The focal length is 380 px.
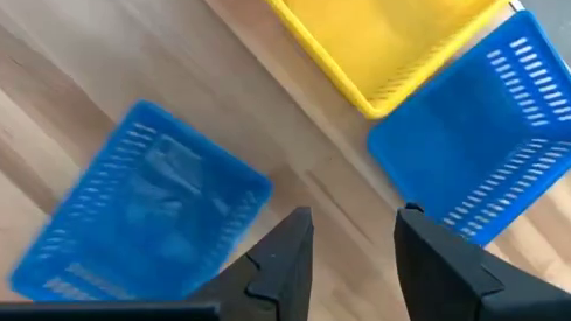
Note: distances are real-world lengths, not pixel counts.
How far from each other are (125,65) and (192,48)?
0.06 metres

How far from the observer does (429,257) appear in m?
0.08

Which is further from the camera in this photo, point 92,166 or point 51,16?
point 51,16

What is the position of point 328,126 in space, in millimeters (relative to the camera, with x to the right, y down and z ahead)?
(35, -27, 298)

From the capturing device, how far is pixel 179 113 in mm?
329

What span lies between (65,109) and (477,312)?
1.114 ft

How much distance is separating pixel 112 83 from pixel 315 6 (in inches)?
7.00

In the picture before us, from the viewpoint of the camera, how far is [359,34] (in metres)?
0.30

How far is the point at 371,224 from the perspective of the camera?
348mm

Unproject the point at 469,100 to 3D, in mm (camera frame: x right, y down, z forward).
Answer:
(157, -51, 307)

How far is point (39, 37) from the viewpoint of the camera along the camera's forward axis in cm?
31.7

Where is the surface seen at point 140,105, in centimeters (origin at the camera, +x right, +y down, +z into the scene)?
(-10.0, -3.8, 27.1)

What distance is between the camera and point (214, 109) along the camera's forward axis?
33.2 centimetres

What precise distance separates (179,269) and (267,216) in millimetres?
86

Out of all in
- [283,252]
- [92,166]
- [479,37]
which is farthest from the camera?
[479,37]

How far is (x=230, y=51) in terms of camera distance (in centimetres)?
33.3

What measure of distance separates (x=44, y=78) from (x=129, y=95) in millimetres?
64

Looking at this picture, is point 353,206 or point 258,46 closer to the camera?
point 258,46

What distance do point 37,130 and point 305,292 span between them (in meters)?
0.31

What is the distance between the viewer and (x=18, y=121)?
316 mm

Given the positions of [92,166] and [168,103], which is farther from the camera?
[168,103]

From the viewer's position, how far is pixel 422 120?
0.31 meters

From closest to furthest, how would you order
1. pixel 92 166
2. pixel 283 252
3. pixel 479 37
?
pixel 283 252 → pixel 92 166 → pixel 479 37
